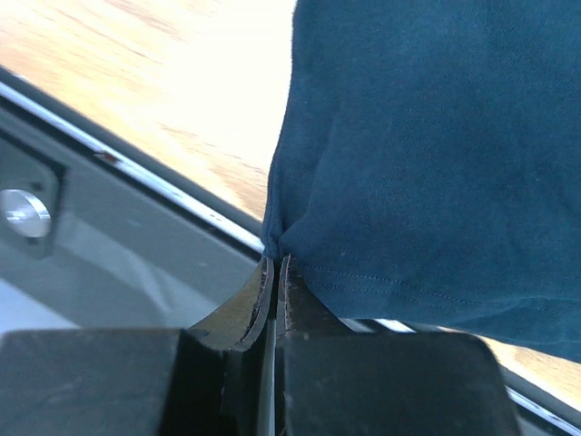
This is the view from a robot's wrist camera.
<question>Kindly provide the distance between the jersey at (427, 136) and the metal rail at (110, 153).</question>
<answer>149 mm</answer>
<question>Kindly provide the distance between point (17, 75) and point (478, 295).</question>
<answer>231 mm</answer>
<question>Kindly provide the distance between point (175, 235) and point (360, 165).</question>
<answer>106 mm</answer>
